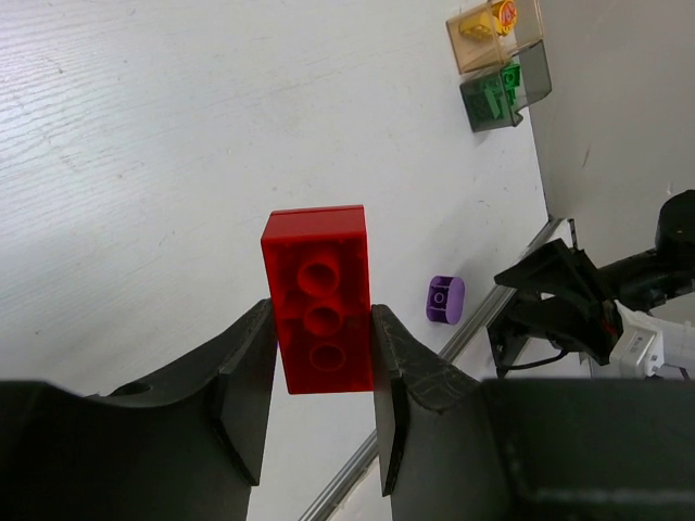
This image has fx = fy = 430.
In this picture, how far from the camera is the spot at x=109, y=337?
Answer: 0.301 m
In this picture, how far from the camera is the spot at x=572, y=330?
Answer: 0.493 m
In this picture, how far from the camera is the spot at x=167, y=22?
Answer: 0.321 m
